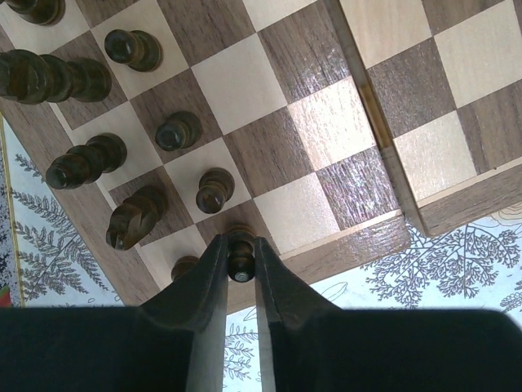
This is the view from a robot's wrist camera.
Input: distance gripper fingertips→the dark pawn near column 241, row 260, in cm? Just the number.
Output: 2.0
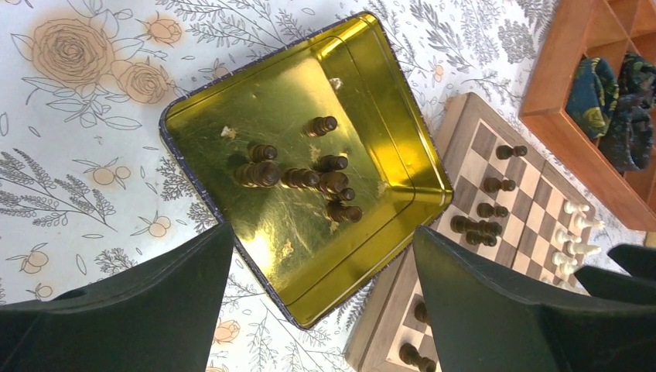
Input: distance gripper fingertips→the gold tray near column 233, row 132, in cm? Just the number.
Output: 13.1
